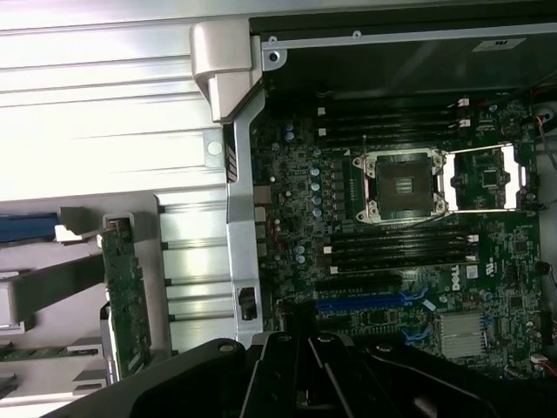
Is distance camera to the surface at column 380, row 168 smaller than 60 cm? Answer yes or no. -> Yes
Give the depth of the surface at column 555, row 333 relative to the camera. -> 36.2 cm
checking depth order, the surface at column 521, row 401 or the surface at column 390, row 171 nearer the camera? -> The surface at column 521, row 401
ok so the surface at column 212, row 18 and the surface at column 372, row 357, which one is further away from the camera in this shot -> The surface at column 212, row 18
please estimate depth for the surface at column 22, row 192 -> 36.9 cm
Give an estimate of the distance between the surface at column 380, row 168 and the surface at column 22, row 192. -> 38.5 cm
